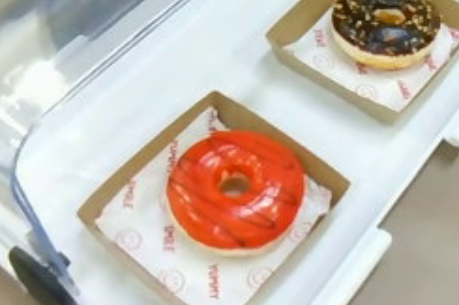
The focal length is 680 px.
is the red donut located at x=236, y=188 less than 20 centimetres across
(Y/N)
Y

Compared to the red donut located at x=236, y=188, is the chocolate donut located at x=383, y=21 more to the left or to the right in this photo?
Right

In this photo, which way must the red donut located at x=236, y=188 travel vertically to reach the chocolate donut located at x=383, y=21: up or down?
Up

